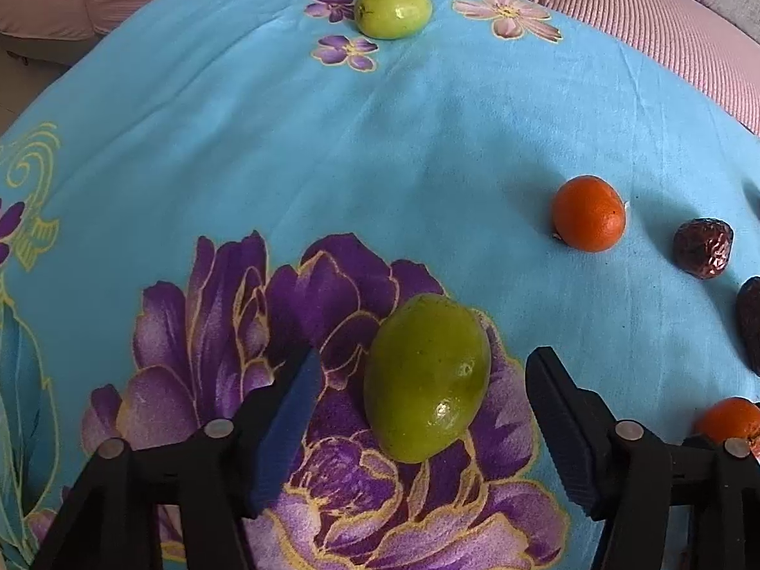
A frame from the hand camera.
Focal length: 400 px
Does the green fruit at (429, 360) measure under 1.8 centimetres across? (Y/N)

N

If the robot picked up the flowered blue cloth at (247, 178) and carried it to the green fruit at (429, 360), would that object end up farther from the camera or closer to it than where it started?

closer

Direction check: does moving the flowered blue cloth at (247, 178) to the green fruit at (429, 360) mean going left or right in the image?

right

Vertically in the image, from the green fruit at (429, 360) to the flowered blue cloth at (247, 178): up or down?

up

